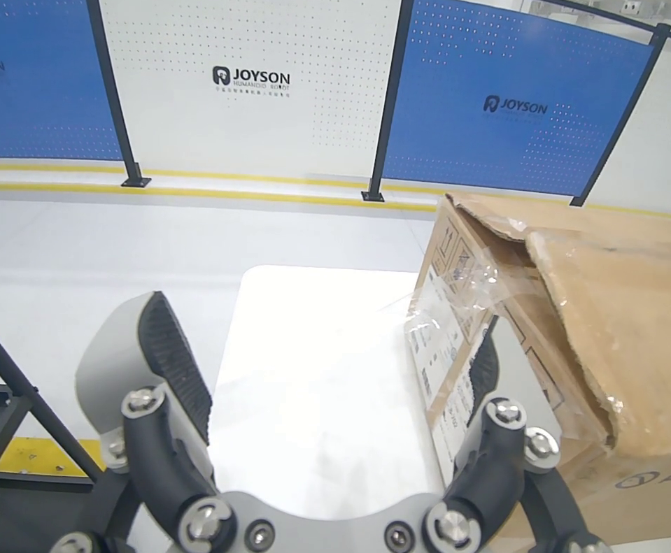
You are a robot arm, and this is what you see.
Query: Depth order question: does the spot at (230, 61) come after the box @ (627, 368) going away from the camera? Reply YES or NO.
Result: YES.
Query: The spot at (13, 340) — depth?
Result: Approximately 99.2 centimetres.
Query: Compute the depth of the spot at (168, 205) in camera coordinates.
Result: Approximately 186.2 centimetres.
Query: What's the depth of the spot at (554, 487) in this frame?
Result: Approximately 7.4 centimetres.
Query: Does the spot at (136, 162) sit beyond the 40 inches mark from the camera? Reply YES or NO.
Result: YES.
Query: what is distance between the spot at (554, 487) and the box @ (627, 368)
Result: Approximately 10.2 centimetres.
